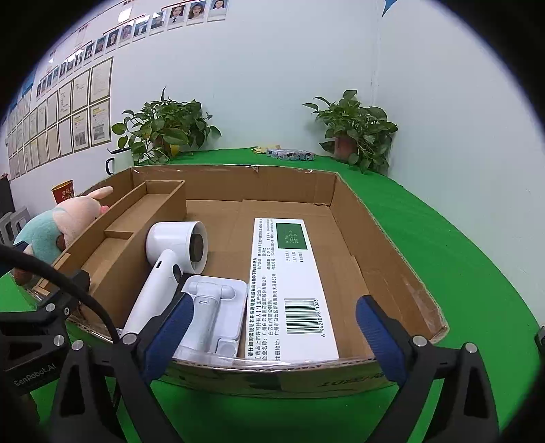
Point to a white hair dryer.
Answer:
(169, 263)

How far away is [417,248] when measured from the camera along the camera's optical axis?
28.7cm

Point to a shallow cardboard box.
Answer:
(391, 251)

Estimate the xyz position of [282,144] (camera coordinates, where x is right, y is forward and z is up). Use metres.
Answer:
(0.048, 1.077, 0.499)

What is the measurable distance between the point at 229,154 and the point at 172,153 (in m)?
0.269

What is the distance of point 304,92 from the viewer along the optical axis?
0.930 m

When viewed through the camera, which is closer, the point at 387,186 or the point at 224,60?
the point at 387,186

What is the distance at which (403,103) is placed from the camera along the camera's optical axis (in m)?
0.661

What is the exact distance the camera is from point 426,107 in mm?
527

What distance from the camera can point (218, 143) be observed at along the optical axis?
1.042 metres

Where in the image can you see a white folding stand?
(211, 306)

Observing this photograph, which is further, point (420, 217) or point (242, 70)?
point (242, 70)

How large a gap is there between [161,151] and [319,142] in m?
0.824

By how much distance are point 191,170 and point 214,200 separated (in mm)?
71

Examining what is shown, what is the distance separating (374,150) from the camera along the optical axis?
799 millimetres

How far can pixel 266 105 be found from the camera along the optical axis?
959 millimetres

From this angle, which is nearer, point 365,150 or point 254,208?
point 254,208

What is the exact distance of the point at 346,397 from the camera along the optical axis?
0.109 meters

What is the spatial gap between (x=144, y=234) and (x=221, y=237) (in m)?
0.112

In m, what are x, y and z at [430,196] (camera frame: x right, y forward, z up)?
(0.574, 0.599, 0.145)
